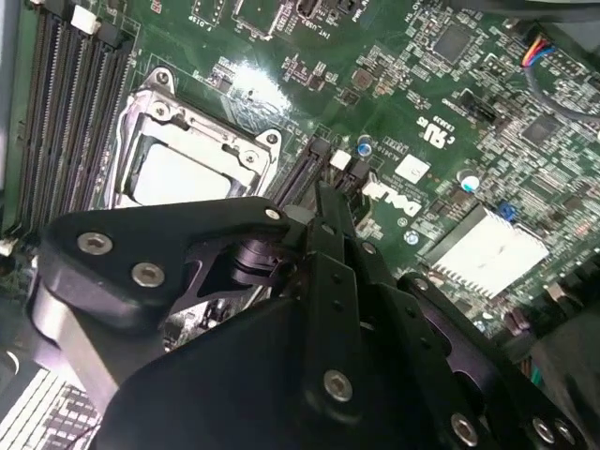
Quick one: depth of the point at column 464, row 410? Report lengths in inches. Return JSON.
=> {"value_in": 2.8}
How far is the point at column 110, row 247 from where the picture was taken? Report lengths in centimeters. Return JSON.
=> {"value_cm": 7.5}
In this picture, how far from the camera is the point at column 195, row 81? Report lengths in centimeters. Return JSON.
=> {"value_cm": 16.6}
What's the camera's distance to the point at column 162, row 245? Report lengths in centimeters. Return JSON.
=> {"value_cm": 8.2}
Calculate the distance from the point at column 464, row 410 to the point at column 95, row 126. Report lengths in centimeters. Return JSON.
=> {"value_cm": 19.0}
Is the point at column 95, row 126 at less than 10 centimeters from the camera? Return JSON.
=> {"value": false}
